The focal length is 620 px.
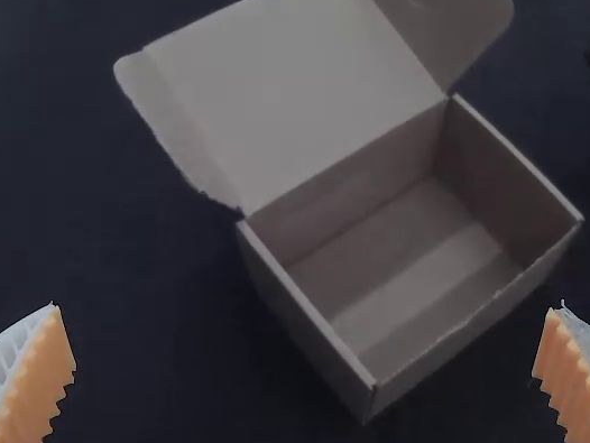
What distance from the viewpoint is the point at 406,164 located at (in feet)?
1.437

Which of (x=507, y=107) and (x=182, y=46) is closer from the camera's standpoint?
(x=182, y=46)

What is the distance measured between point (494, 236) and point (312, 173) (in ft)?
0.523

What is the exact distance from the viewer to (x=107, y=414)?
385 millimetres

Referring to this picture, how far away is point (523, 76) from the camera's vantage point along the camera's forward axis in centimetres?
53.4

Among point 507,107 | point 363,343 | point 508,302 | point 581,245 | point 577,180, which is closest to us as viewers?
point 508,302

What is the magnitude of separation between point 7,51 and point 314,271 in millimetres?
432

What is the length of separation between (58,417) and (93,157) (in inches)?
8.86

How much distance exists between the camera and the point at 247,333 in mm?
415

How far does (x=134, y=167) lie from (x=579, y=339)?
0.429 meters

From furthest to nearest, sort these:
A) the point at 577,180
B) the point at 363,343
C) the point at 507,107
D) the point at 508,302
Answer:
the point at 507,107, the point at 577,180, the point at 363,343, the point at 508,302

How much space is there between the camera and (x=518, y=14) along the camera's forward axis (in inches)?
23.03

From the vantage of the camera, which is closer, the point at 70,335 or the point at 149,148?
the point at 70,335

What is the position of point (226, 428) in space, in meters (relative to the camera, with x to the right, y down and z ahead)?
(-0.045, 0.134, 0.380)

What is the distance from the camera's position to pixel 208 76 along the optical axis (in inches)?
14.75

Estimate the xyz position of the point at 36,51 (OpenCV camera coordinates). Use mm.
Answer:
(-278, -182, 586)

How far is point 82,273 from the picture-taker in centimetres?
44.4

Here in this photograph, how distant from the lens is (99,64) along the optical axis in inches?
22.20

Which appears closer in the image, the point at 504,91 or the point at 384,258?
the point at 384,258

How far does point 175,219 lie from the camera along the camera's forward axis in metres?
0.465

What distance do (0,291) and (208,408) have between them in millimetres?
196

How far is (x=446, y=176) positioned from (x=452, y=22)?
12.7 centimetres

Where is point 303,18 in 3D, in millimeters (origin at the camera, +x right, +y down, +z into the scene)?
(5, -136, 397)
